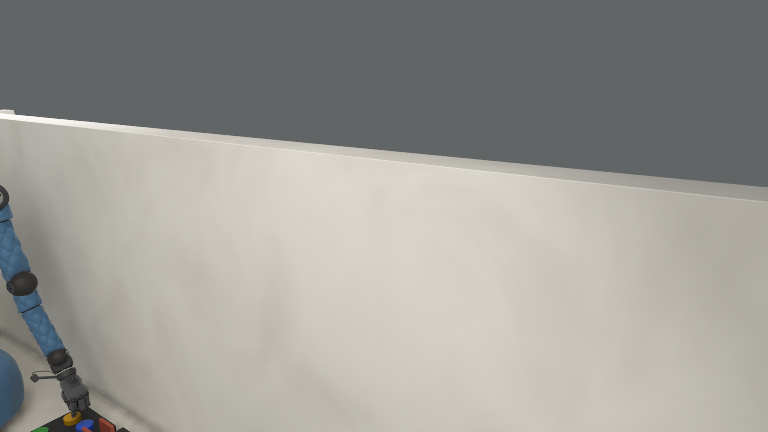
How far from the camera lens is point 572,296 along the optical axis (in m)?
0.89

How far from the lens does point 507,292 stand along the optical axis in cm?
95.6

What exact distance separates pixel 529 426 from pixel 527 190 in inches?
18.51

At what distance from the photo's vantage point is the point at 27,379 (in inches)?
86.10

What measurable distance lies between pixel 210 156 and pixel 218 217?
168 mm

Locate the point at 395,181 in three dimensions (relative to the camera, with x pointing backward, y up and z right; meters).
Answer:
(-1.041, 0.071, 0.024)

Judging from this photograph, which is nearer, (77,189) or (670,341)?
(670,341)

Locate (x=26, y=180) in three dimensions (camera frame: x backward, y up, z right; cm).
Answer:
(-202.8, 14.2, -143.2)

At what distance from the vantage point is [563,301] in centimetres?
89.8

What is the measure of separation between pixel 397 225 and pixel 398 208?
0.122ft

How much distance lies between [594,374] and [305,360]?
2.376 feet

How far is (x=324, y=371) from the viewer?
1290 mm

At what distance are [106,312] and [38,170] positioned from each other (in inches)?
24.13

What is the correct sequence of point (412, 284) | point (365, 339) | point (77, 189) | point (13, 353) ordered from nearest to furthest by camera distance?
point (412, 284) < point (365, 339) < point (77, 189) < point (13, 353)

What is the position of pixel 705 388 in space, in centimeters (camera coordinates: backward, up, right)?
(-80.0, -27.3, 50.8)

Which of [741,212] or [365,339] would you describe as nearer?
[741,212]

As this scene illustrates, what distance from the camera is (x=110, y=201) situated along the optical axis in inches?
66.83

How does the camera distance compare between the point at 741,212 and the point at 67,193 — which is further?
the point at 67,193

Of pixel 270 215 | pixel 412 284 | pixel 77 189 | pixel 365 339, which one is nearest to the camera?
pixel 412 284

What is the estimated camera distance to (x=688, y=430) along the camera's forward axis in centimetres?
82.9

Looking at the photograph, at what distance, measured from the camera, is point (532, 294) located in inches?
36.55

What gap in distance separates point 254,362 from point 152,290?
486mm

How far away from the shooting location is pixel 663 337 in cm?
81.9
